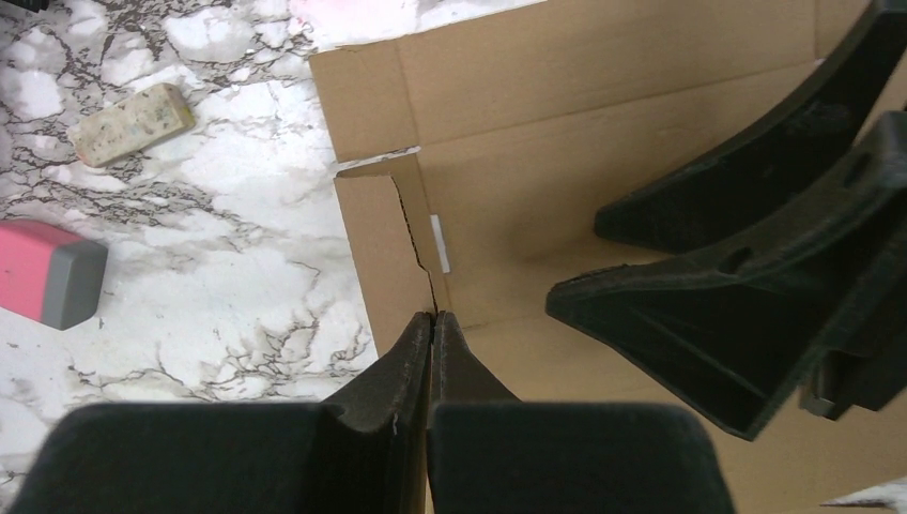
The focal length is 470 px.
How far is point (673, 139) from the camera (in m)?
0.207
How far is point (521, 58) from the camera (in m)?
0.202
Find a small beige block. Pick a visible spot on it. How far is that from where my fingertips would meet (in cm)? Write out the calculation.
Where the fingertips would meet: at (435, 321), depth ~ 14.9 cm
Small beige block: at (129, 109), depth ~ 20.5 cm
Forward = object depth - fingertip depth = 20.5 - 14.9 = 5.6 cm
Right of the fingertips ~ -13.9 cm
Down from the fingertips ~ -8.7 cm
Total distance = sqrt(forward**2 + right**2 + down**2) = sqrt(5.6**2 + (-13.9)**2 + (-8.7)**2) = 17.3 cm
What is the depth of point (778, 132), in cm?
15.0
